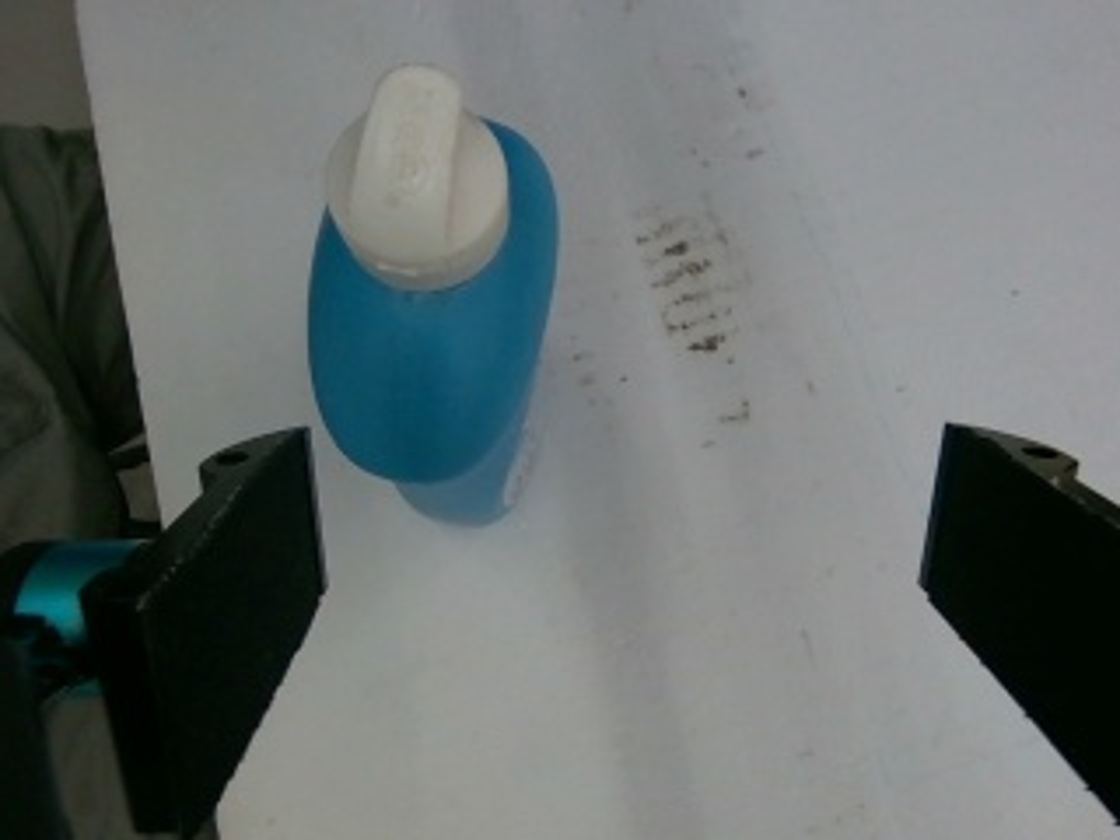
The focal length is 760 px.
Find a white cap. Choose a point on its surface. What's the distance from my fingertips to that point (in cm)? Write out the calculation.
Where the fingertips would meet: at (601, 463), depth ≈ 11.2 cm
White cap: at (414, 166), depth ≈ 12.8 cm
Forward = object depth - fingertip depth = 12.8 - 11.2 = 1.6 cm
Right of the fingertips ≈ -3.0 cm
Down from the fingertips ≈ -4.9 cm
Straight-line distance = sqrt(forward^2 + right^2 + down^2) = sqrt(1.6^2 + (-3.0)^2 + (-4.9)^2) = 6.0 cm
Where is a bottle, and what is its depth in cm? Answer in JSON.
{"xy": [435, 243], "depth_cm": 13.2}
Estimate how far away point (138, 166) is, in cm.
34.1
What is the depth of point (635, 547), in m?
0.310
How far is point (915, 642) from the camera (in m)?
0.306
